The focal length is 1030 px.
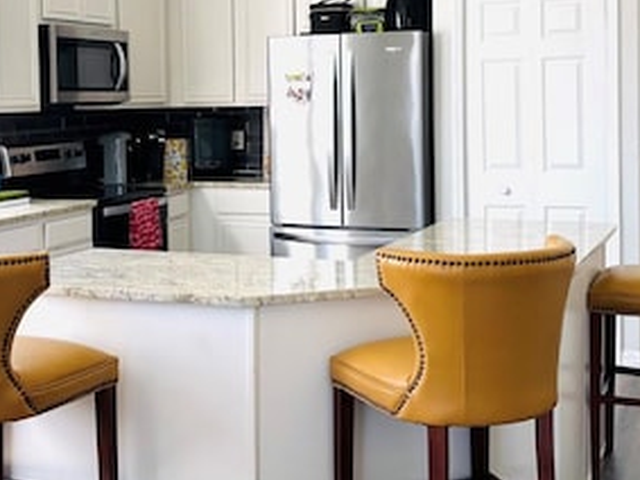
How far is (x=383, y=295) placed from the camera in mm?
2747

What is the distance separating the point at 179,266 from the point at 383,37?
2.61m

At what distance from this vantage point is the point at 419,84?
5261mm

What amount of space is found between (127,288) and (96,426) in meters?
0.43

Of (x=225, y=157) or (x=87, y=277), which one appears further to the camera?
(x=225, y=157)

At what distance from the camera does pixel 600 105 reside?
5.08 m

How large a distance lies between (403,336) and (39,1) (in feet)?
10.3

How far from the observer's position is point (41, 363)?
2.55 meters

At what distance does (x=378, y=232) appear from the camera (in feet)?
17.7

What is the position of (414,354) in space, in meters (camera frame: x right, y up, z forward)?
(0.23, -0.27, 2.56)

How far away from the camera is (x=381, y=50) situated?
527 cm

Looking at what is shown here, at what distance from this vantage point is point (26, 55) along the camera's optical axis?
16.3 feet

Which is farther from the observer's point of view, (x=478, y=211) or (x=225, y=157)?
(x=225, y=157)

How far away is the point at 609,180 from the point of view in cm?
511

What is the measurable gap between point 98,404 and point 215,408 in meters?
0.31

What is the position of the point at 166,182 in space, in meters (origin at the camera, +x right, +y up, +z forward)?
(-0.94, 0.36, 6.26)

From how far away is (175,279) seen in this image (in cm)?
280

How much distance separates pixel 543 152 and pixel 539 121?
0.53ft

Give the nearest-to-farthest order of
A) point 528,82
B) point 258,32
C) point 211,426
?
point 211,426 < point 528,82 < point 258,32

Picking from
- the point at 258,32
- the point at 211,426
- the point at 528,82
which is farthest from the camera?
the point at 258,32

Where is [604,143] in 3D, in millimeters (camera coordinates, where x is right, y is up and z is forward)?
(1394, 478, 5093)

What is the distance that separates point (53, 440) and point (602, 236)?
196cm

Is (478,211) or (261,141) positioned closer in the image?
(478,211)
